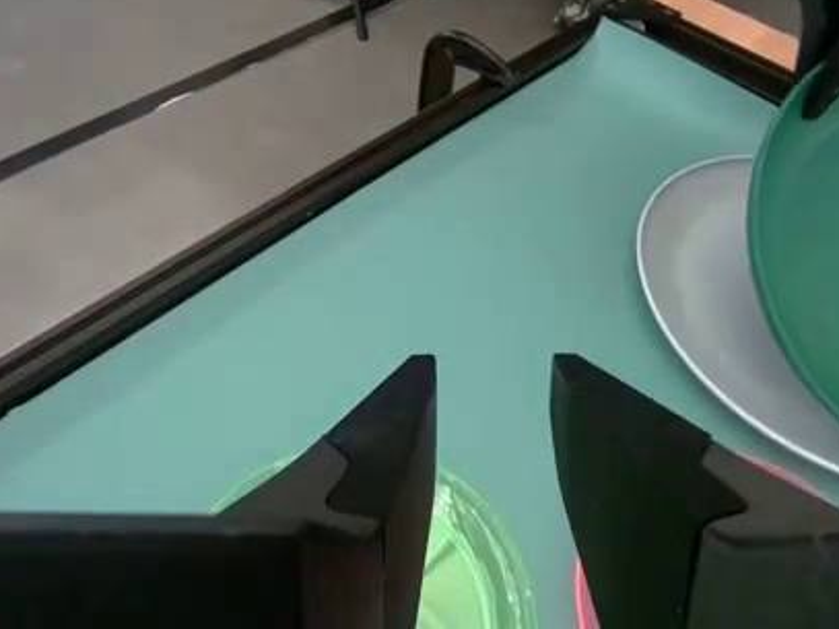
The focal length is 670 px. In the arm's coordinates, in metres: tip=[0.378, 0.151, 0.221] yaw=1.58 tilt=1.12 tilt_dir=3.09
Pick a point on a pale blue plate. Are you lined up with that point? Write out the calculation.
Pale blue plate: pixel (689, 308)
Going straight down, the gripper lands: below the picture
Error right in the picture ≈ 0.174 m
Error up in the picture ≈ 0.201 m
Picture right, in the arm's axes = (cos(yaw), sin(yaw)) = (cos(1.58), sin(1.58)) = (-0.009, 1.000)
Picture up, in the arm's axes = (-sin(yaw), cos(yaw)) = (-1.000, -0.009)
Move = error right × picture right + error up × picture up = 0.174 × (-0.009, 1.000) + 0.201 × (-1.000, -0.009) = (-0.203, 0.172) m
New position = tip + move = (0.378, 0.151) + (-0.203, 0.172) = (0.175, 0.323) m
Length of the move = √((-0.203)² + 0.172²) = 0.266 m
Lined up (within 0.02 m)? 0.266 ≥ 0.02, so no
